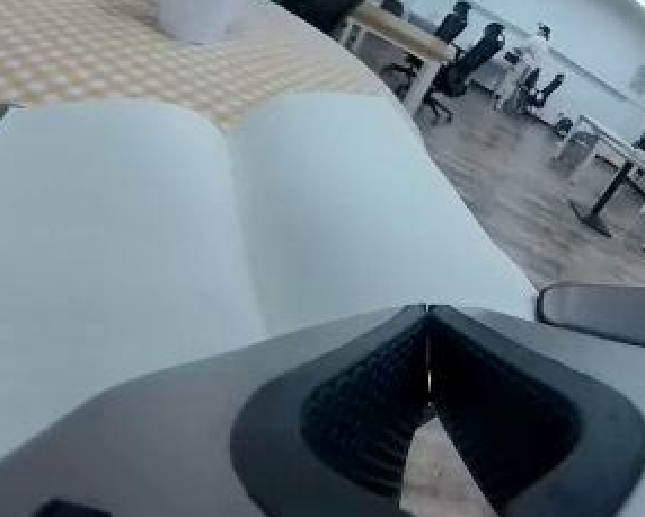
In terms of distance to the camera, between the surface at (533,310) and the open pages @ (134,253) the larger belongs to the surface at (533,310).
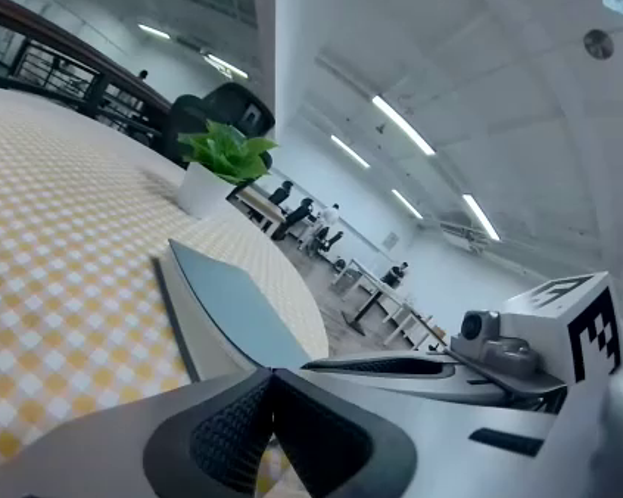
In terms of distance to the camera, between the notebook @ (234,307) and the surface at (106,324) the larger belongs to the notebook @ (234,307).
